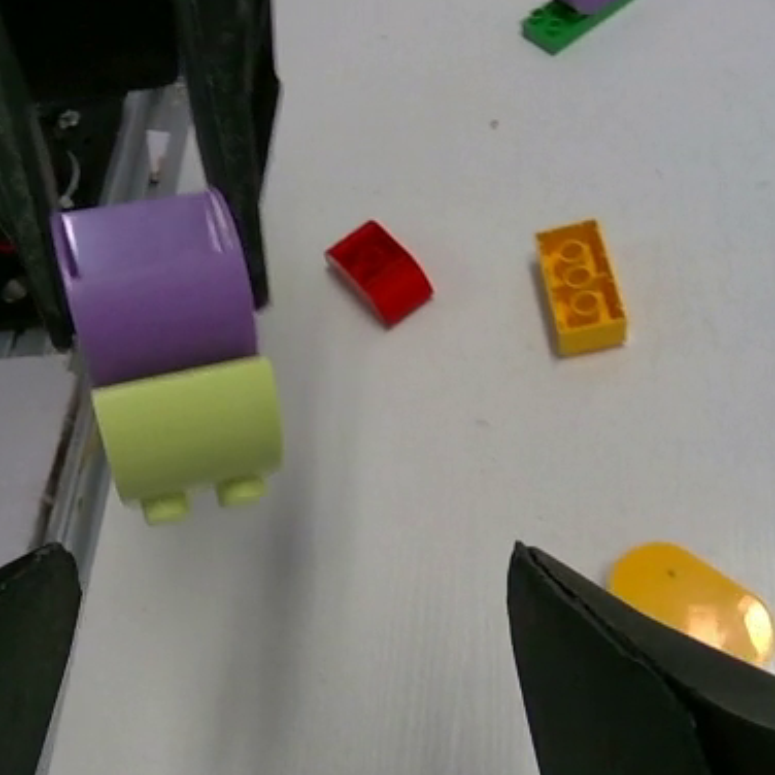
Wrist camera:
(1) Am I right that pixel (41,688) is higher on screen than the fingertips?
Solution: No.
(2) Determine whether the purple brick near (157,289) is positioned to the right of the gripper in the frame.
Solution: No.
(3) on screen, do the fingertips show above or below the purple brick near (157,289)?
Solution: Below.
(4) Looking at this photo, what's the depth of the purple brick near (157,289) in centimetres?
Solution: Around 15 cm.
